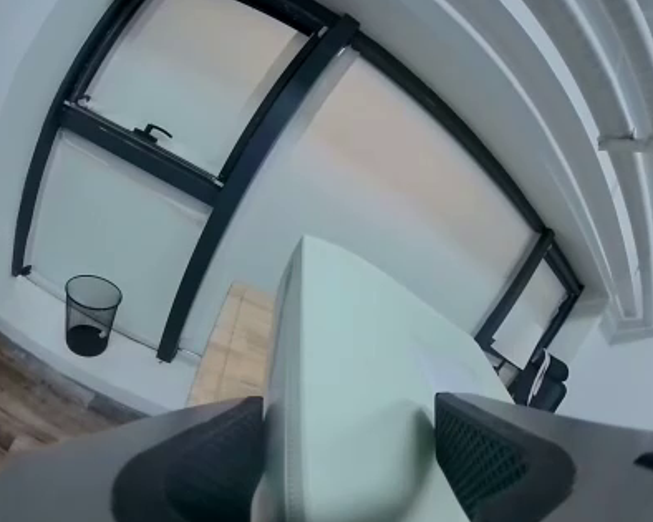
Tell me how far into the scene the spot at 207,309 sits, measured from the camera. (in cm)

104.5 cm.

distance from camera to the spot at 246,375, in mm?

371 mm.

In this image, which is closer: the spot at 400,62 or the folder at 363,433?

The folder at 363,433.

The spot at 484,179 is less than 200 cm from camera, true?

Yes.

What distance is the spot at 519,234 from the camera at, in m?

1.251 m.

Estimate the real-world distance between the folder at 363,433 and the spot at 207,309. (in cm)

111.4 cm.

